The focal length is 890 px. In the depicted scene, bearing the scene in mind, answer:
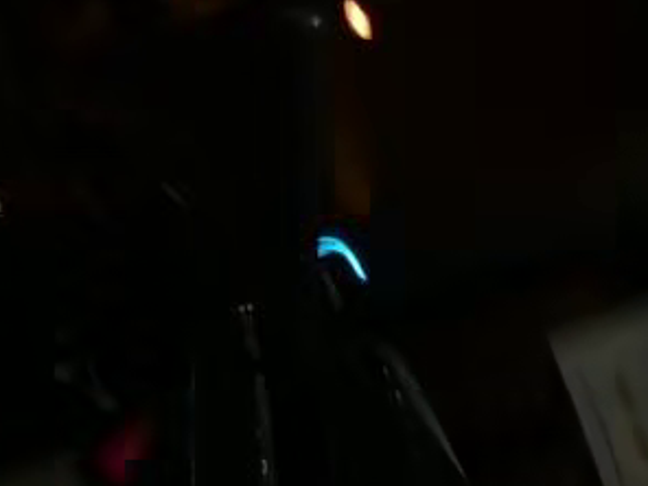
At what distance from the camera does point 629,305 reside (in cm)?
40.8

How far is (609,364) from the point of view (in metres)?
0.404

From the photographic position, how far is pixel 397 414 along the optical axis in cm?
8.3

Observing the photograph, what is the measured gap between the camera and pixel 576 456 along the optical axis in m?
0.400

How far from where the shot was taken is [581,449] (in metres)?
0.400

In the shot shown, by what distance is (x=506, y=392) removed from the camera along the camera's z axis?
400mm

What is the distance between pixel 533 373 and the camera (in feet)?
1.318

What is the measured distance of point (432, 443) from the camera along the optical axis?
8.2cm

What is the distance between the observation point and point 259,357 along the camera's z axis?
9.3 cm
